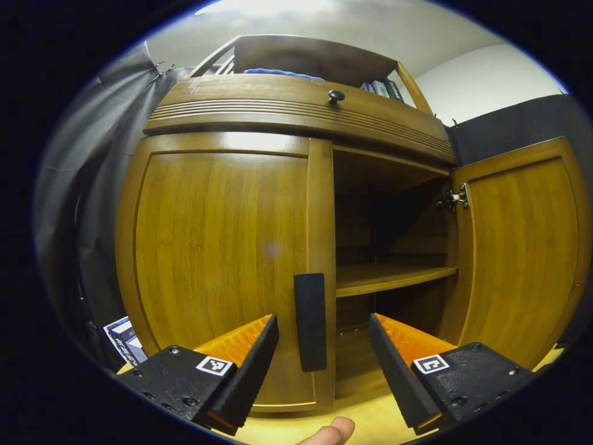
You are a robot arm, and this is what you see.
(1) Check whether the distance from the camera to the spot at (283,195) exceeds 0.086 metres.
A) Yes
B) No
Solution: A
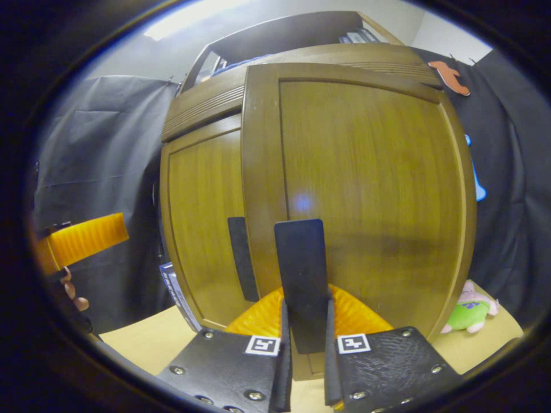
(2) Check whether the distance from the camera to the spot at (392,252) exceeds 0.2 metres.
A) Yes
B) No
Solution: B
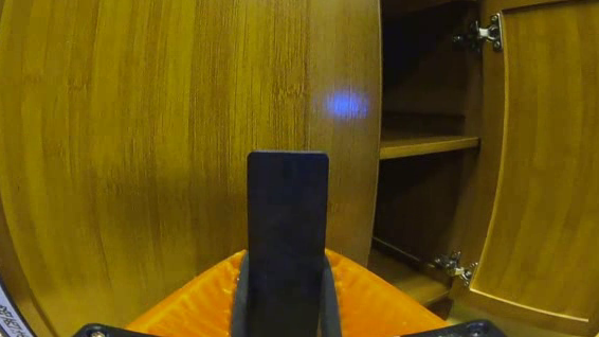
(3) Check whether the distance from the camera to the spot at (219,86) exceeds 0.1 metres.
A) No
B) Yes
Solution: B
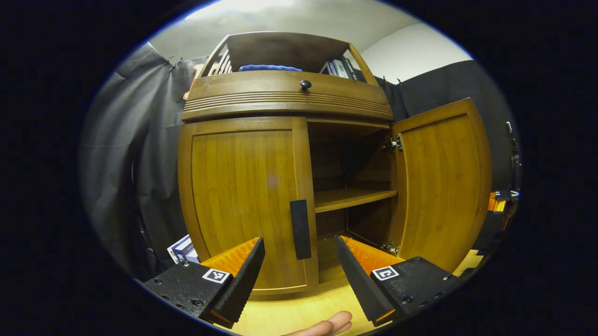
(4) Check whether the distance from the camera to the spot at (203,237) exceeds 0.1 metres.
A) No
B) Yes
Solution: B
